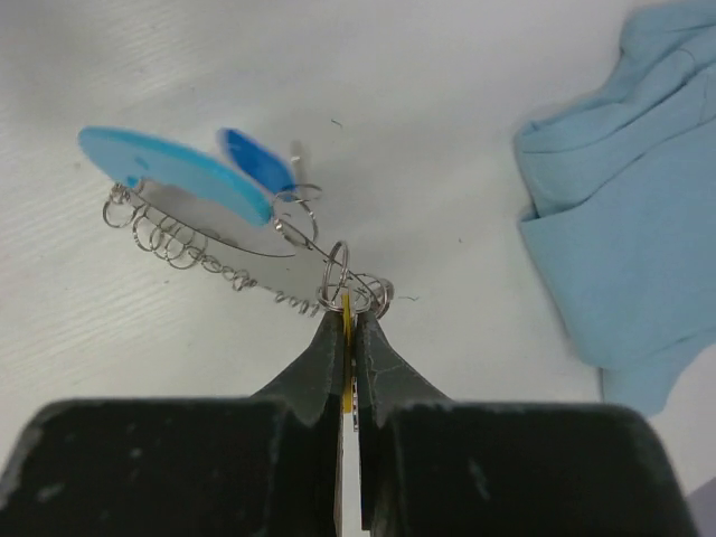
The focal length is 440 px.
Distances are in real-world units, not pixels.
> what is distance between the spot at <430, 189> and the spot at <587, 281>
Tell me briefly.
About 136 mm apart.
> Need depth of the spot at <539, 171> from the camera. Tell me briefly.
It's roughly 308 mm from the lens.
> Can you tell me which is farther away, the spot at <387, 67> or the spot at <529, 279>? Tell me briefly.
That would be the spot at <529, 279>.
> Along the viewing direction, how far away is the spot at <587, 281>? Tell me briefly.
That's 322 mm.
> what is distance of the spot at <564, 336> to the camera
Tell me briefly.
The depth is 380 mm.
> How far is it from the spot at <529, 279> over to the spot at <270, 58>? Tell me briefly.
Around 255 mm.
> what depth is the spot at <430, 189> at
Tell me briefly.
316 mm, roughly.
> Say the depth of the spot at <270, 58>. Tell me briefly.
269 mm.
